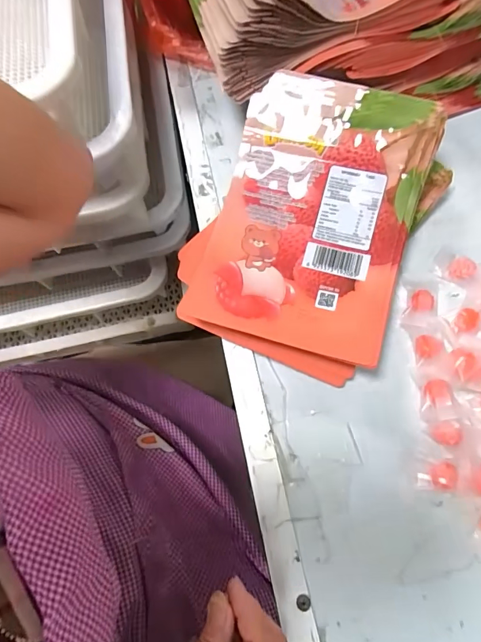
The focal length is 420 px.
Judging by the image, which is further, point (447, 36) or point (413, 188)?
point (447, 36)

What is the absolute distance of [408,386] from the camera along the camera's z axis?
349mm

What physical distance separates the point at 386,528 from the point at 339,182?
285mm

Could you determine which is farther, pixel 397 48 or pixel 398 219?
pixel 397 48

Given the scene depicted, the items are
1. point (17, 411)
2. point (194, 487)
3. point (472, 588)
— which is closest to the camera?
point (17, 411)

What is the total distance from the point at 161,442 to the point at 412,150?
349 millimetres

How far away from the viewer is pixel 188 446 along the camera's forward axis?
0.42m

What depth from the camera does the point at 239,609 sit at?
0.860 ft

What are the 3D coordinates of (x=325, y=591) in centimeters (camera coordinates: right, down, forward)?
(6.1, 19.3, 29.9)

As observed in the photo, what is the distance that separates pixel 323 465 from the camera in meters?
0.33

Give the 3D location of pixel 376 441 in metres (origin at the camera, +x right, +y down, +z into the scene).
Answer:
(0.109, 0.096, 0.335)

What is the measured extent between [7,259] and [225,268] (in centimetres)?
16.4

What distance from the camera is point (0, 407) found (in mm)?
230

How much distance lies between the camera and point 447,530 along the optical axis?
30.8cm

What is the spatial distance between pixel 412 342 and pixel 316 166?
177 millimetres

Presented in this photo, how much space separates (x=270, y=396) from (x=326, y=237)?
0.488ft

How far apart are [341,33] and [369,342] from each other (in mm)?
292

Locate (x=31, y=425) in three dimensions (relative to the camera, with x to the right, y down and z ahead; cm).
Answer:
(-12.0, 6.0, 24.3)

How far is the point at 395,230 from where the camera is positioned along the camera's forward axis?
14.34 inches

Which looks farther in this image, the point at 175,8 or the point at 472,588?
the point at 175,8

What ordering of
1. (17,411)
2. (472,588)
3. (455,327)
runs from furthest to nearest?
(455,327)
(472,588)
(17,411)

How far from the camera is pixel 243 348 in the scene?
0.37m

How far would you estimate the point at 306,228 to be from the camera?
1.236 ft
